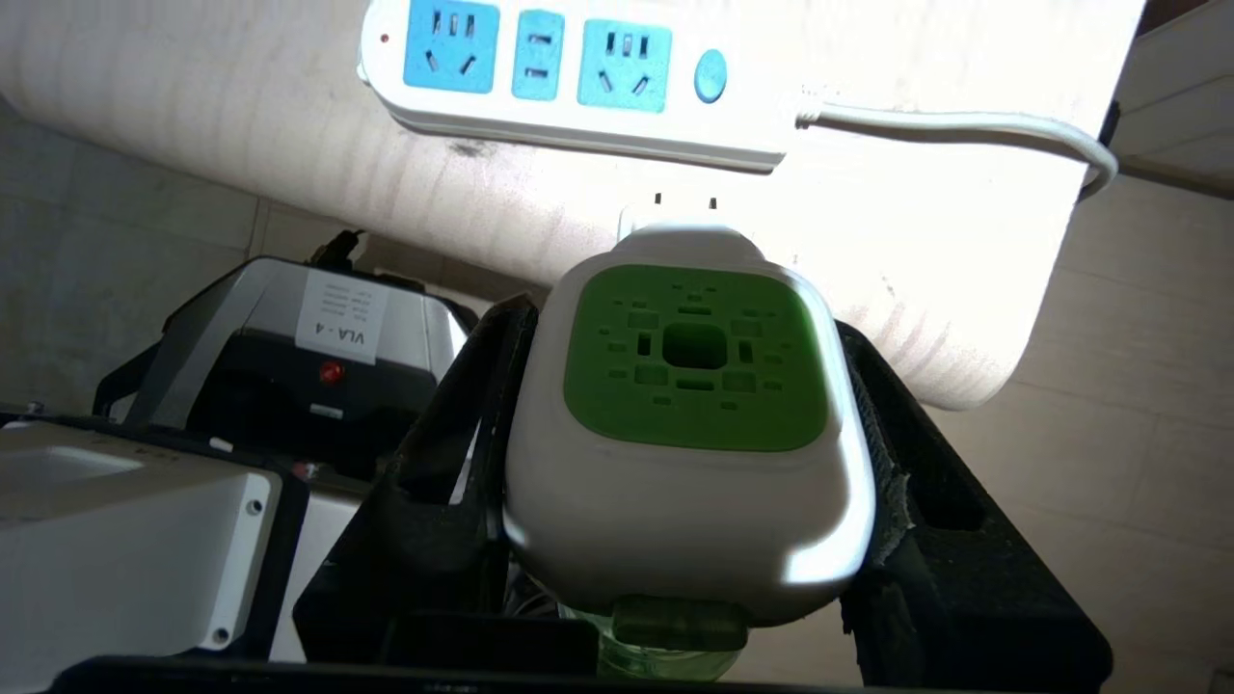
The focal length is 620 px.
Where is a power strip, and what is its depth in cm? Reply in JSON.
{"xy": [636, 78], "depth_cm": 24.3}
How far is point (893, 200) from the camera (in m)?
0.273
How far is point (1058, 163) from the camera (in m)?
0.272
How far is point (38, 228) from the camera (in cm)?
117.4
